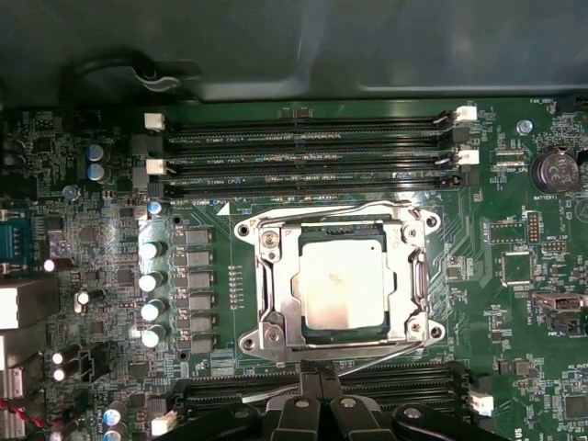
Not the pixel distance, the real one: how far is the green motherboard at [514, 303] from the cpu cover at [291, 299]? 4.6 inches
distance from camera to pixel [341, 401]? 4.4 inches
What's the depth of pixel [221, 252] in this frame? 7.0 inches
